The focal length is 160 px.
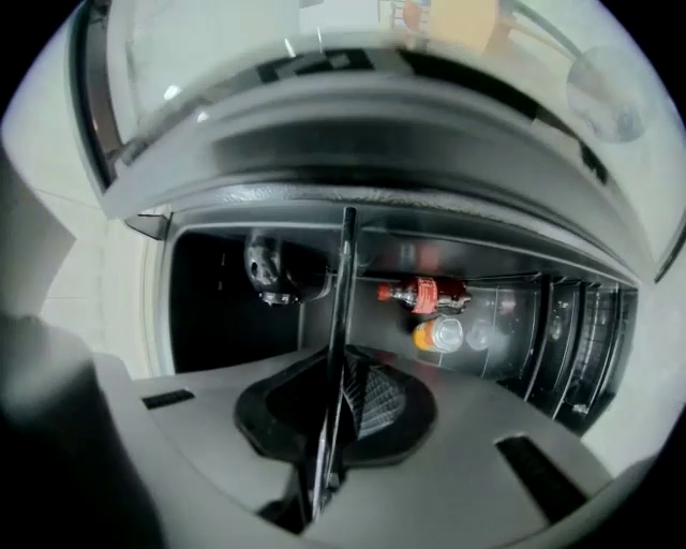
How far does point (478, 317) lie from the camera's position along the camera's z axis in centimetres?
22.4

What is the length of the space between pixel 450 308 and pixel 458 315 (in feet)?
0.077

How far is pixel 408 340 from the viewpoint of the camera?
312mm

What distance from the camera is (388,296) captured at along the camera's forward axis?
25.7 centimetres

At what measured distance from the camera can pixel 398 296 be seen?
0.252 m

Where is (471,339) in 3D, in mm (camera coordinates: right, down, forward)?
(218, 120, 219)

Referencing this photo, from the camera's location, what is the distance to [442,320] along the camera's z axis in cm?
23.7

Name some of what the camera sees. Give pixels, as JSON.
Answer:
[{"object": "glass shelf", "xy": [345, 280]}]

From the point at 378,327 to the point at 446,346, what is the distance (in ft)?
0.455

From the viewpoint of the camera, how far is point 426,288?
0.760ft

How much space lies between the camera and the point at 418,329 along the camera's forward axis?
0.956ft

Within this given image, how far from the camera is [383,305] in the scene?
1.075 ft

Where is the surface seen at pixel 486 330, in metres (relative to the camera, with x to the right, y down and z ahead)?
(0.251, 0.109, 0.217)
